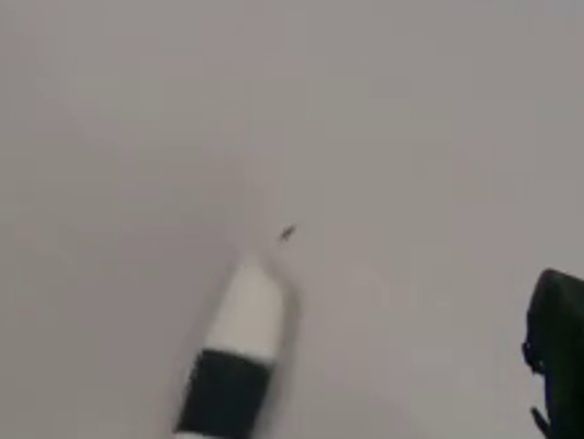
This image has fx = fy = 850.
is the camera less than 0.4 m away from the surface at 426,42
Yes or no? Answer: Yes.
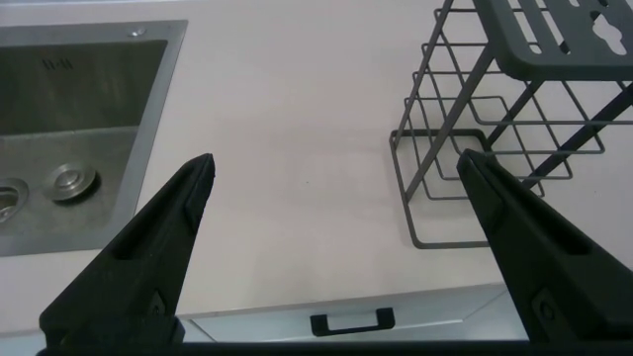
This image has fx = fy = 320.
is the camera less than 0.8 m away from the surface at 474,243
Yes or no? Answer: Yes.
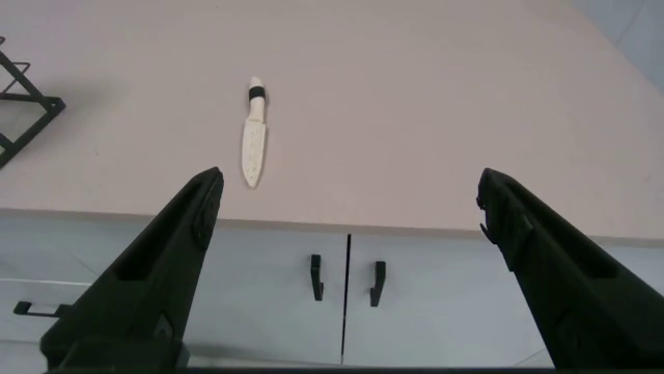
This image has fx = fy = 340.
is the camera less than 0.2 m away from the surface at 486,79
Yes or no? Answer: No.
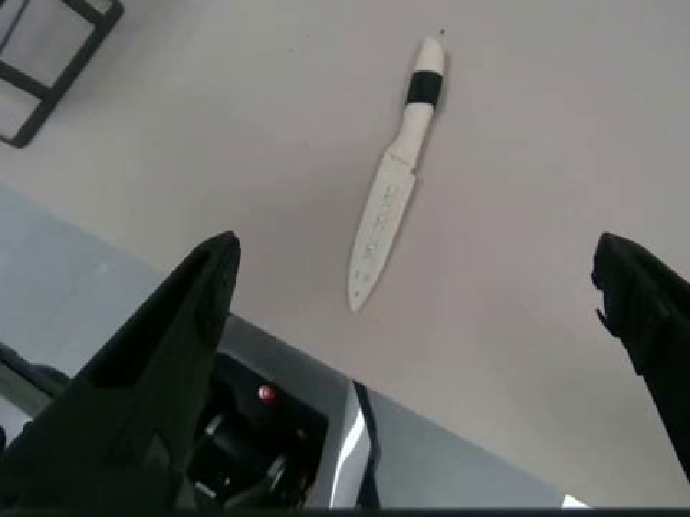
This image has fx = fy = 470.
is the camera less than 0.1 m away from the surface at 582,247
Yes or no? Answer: No.
